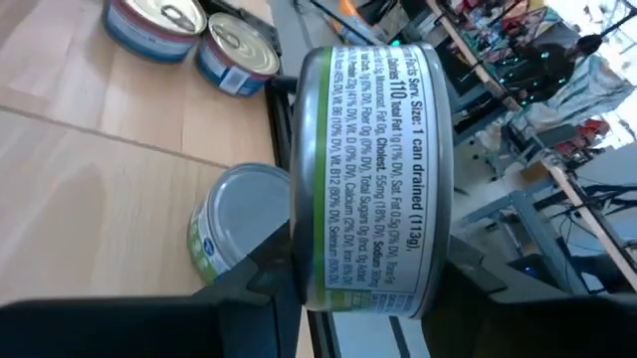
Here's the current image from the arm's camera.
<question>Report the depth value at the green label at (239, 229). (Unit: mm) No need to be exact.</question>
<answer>about 171 mm</answer>
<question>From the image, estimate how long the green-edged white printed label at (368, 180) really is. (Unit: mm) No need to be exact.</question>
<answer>about 68 mm</answer>
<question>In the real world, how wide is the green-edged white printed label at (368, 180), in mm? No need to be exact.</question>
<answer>about 24 mm</answer>
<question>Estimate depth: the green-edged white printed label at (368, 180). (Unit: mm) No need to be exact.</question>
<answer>about 71 mm</answer>
